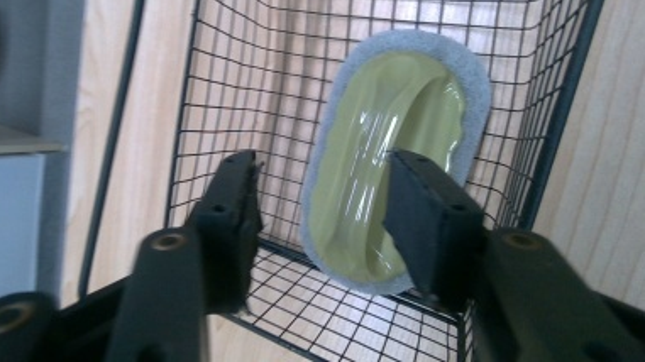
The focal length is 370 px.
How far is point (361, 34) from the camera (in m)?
0.211
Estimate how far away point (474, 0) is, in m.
0.184
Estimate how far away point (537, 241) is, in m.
0.072
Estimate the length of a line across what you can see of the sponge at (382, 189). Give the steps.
Physical size ≈ 13.1 cm
Endpoints: (352, 286), (431, 34)
Apparent size = sqrt((431 - 352)^2 + (286 - 34)^2) = 264 px
